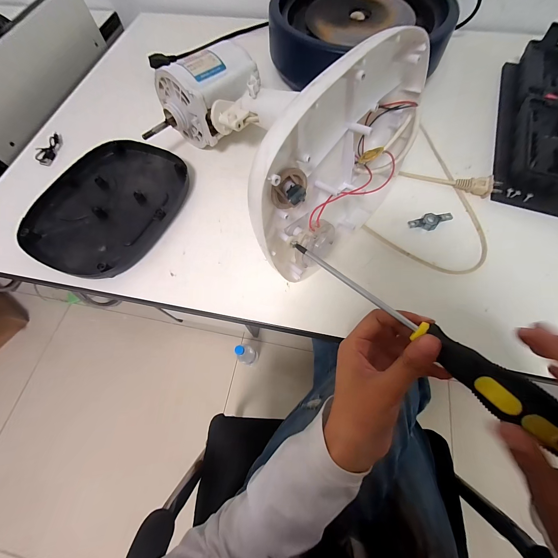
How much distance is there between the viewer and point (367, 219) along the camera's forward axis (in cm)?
34.1

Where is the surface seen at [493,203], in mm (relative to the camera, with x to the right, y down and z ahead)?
(300, -106, 350)

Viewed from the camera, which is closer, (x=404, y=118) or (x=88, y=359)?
(x=404, y=118)

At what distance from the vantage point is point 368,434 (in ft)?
0.590

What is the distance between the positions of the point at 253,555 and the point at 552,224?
0.512 meters

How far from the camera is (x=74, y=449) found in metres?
1.033

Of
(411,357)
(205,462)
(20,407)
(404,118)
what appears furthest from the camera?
(20,407)

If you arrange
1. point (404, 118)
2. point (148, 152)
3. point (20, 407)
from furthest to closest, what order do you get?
point (20, 407)
point (148, 152)
point (404, 118)

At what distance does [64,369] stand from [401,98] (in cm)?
138.0

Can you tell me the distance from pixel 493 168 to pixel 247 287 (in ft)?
1.331

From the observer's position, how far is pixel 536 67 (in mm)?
417

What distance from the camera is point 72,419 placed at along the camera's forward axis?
1036 mm

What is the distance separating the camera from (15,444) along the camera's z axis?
919 millimetres

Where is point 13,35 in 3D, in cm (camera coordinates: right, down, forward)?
(-45.9, -42.0, 43.4)

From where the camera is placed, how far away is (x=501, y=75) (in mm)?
463

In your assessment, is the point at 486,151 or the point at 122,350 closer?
the point at 486,151

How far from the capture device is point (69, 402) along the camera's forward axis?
1.029m

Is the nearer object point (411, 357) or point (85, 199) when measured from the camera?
point (411, 357)

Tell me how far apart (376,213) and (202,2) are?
112.2 centimetres

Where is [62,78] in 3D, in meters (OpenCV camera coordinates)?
(-0.455, -0.422, 0.527)

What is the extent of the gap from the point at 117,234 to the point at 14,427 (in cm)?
113.0

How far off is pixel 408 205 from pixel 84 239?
44.7cm

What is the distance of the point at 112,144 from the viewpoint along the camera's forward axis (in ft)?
1.323
